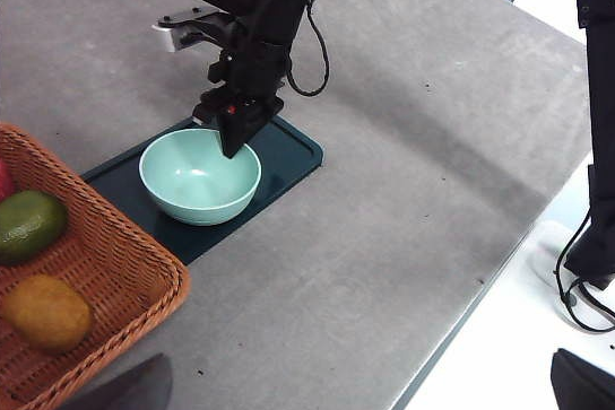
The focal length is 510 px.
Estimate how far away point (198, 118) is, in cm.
52.7
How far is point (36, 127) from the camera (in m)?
0.607
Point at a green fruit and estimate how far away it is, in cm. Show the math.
Pixel: (27, 224)
Opposite edges: (31, 190), (31, 259)
Apparent span = 259 - 190 = 69 px
True span ≈ 6.4 cm
Depth = focal length · true span / apparent span = 510 · 6.4 / 69 = 47.3 cm
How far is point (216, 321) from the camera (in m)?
0.507
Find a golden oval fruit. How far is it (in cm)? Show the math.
Pixel: (43, 313)
Opposite edges: (19, 283), (78, 342)
Apparent span = √((78 - 19)² + (342 - 283)²) = 83 px
True span ≈ 6.8 cm
Depth = focal length · true span / apparent span = 510 · 6.8 / 83 = 41.8 cm
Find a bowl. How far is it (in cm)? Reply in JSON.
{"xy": [200, 175], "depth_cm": 59.9}
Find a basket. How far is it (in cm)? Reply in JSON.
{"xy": [130, 291], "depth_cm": 49.6}
